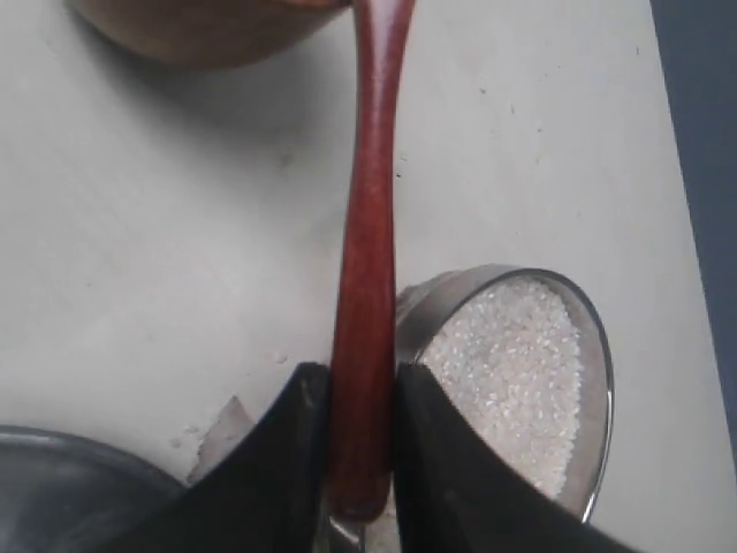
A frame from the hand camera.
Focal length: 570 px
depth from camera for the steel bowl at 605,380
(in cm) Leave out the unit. 24.1
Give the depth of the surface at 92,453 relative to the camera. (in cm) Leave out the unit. 15.8
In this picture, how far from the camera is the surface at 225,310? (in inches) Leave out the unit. 7.6
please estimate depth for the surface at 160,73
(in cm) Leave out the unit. 17.2
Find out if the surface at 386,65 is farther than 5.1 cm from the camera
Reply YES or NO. YES
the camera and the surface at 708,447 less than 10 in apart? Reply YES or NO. NO
